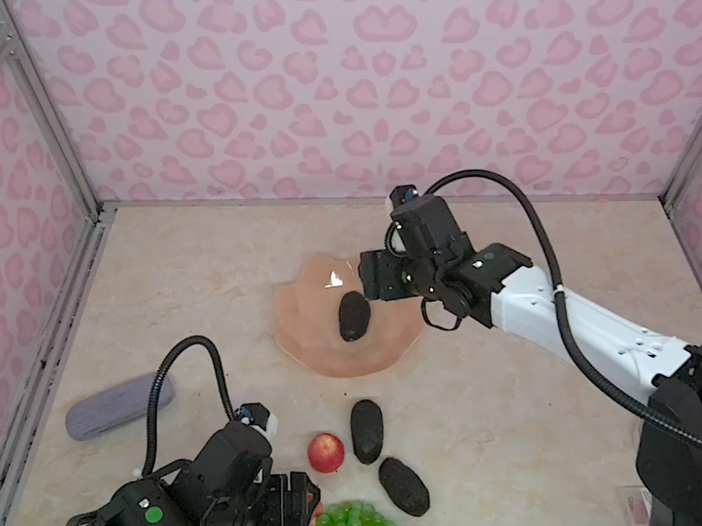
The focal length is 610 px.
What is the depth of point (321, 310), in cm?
102.9
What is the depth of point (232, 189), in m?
1.252
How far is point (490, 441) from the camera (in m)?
0.913
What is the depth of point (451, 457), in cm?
89.7
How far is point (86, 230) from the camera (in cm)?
125.7
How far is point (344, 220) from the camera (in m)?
1.208
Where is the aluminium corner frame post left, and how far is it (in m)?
(66, 138), 1.132 m
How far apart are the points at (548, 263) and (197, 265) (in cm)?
71.8
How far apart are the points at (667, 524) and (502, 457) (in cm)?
34.0
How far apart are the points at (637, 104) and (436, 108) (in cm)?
36.5
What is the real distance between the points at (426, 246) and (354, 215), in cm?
53.7
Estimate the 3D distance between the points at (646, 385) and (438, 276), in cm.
25.6
